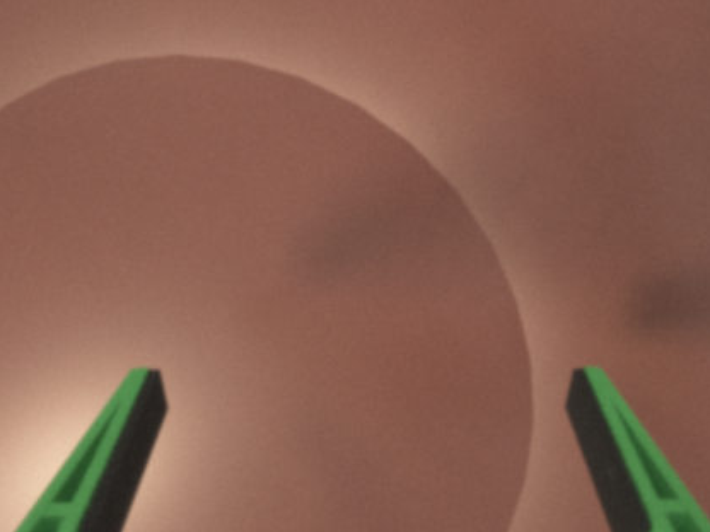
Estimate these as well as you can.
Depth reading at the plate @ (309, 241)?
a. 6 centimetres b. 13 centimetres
b
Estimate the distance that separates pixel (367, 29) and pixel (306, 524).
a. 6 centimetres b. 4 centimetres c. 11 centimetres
c
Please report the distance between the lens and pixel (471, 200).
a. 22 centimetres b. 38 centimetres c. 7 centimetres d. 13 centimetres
d
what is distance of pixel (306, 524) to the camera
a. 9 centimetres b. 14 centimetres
b
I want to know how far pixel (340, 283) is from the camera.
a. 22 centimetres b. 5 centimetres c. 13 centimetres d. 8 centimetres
c
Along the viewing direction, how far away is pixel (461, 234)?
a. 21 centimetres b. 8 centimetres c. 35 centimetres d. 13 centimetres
d
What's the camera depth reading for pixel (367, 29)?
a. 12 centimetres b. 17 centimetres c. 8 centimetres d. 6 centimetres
a
